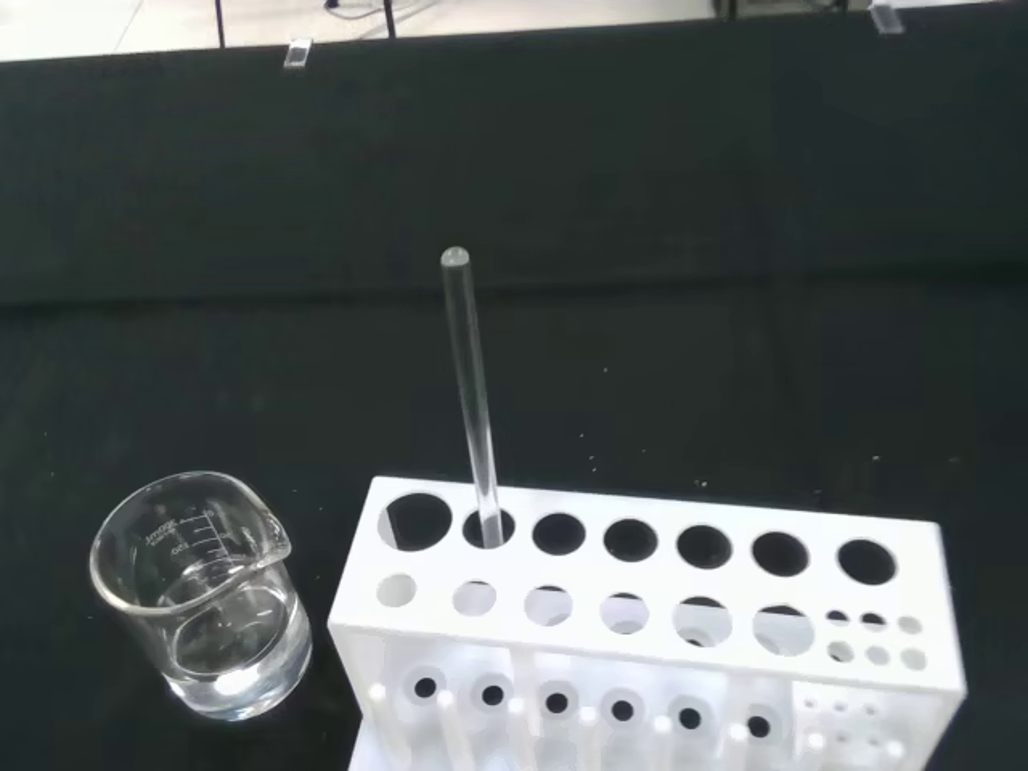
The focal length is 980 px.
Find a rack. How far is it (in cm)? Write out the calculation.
Position in the image: (659, 643)
Edges: (328, 623), (954, 623)
Size in the image = 954 - 328 = 626 px
Physical size ≈ 22.6 cm
Distance = focal length × physical size / size in the image = 980 × 22.6 / 626 = 35.4 cm
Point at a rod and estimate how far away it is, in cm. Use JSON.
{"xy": [469, 386], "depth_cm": 30.7}
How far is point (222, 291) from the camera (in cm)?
64.0
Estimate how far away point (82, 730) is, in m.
0.439
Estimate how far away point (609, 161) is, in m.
0.712
